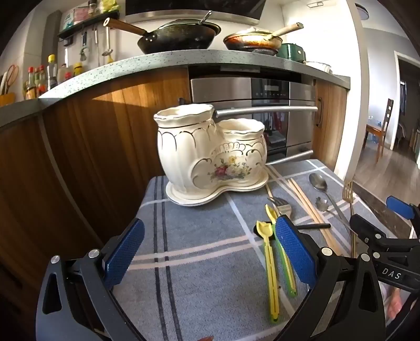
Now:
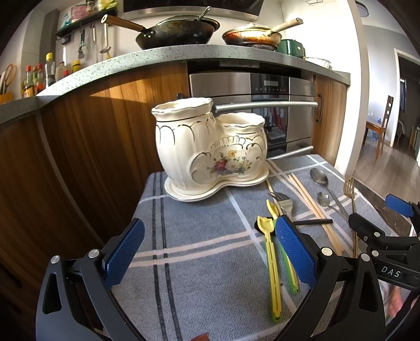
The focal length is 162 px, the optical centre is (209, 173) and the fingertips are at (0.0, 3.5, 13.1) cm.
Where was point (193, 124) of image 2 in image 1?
[195, 131]
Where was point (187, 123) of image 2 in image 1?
[189, 130]
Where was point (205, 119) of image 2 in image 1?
[206, 126]
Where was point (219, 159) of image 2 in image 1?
[220, 165]
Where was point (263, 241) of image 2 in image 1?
[262, 245]
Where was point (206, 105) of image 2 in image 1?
[207, 112]
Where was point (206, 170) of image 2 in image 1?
[206, 175]
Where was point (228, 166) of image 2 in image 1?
[229, 172]
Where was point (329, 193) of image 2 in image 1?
[327, 198]
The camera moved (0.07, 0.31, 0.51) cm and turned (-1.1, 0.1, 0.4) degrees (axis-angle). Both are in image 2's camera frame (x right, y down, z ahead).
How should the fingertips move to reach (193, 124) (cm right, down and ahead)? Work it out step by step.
In image 1: (195, 131)
Lens distortion: small
Without the rotation = (195, 131) rotated by (1.1, -0.1, -0.4) degrees = (194, 128)
Shift in y = 128 − 124 = 4 px, too small to triangulate
Depth by eye ≈ 18.8 cm
Right of the camera ≈ -1.9 cm
Down from the camera ≈ -5.9 cm
Offset = (right, down, depth) − fingertips = (-1.9, -5.9, 18.8) − (0.0, 3.5, 13.1) = (-1.9, -9.4, 5.7) cm
Would closing now pinch that exact spot? no
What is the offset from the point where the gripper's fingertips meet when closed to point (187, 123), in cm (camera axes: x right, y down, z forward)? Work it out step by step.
In image 1: (189, 130)
Lens distortion: small
Without the rotation = (189, 130) rotated by (1.1, -0.1, -0.4) degrees = (188, 127)
Shift in y = 127 − 123 = 4 px, too small to triangulate
Depth by eye ≈ 18.6 cm
Right of the camera ≈ -2.7 cm
Down from the camera ≈ -5.9 cm
Offset = (right, down, depth) − fingertips = (-2.7, -5.9, 18.6) − (0.0, 3.5, 13.1) = (-2.7, -9.4, 5.5) cm
Would closing now pinch that exact spot? no
